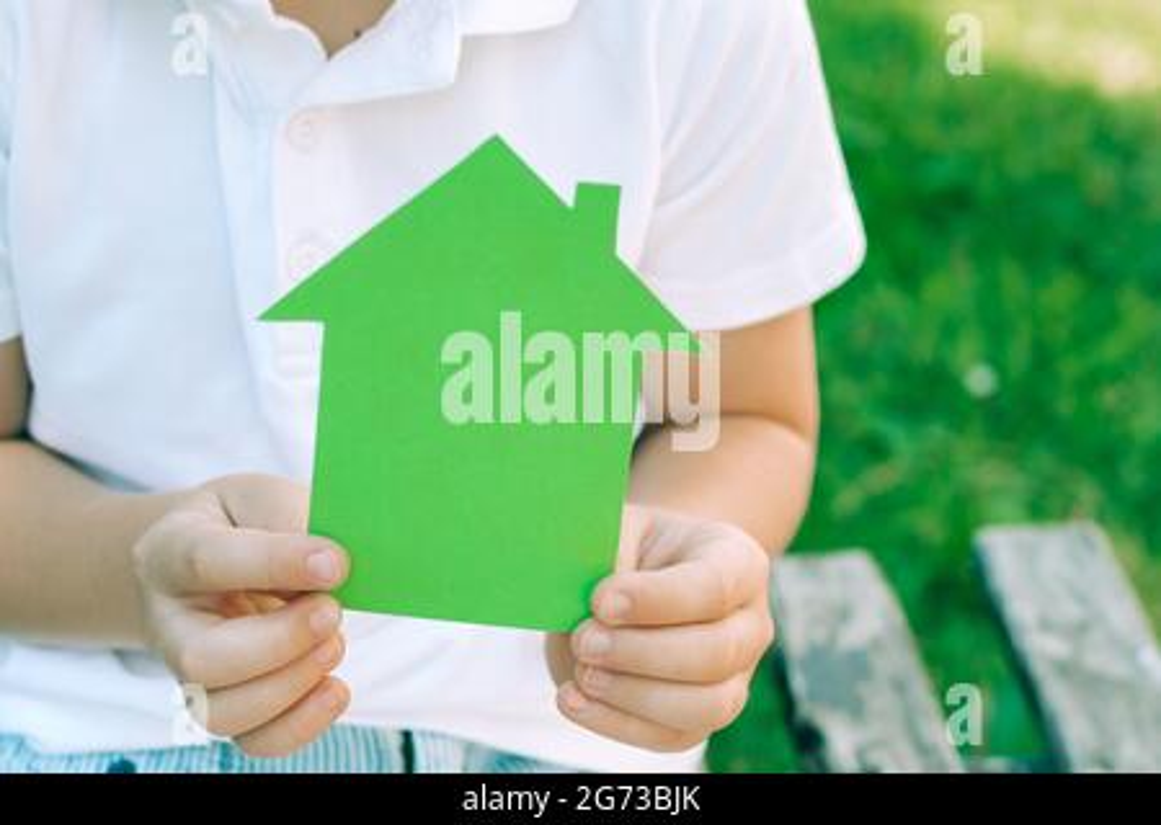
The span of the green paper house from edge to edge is 14.0 cm.
